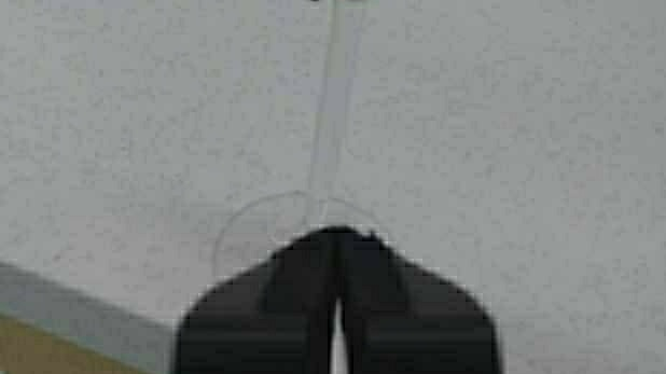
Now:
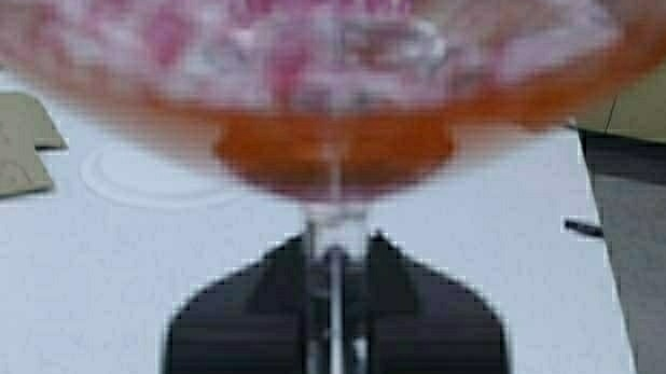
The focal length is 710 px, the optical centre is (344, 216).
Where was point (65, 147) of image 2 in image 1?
out of view
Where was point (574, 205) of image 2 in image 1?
out of view
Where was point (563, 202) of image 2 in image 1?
out of view
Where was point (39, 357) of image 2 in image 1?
out of view
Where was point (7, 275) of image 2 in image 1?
out of view
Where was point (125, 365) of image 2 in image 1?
out of view
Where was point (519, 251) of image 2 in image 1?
out of view
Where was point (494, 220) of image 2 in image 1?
out of view
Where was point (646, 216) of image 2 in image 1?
out of view
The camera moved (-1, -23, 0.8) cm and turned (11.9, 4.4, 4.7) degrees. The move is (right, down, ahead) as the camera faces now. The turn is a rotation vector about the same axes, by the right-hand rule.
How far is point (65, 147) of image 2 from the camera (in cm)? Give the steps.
Same point in image 1: out of view, so can't triangulate
Depth ≈ 87.0 cm
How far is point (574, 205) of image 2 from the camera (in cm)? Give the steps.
Same point in image 1: out of view, so can't triangulate
Depth ≈ 86.8 cm
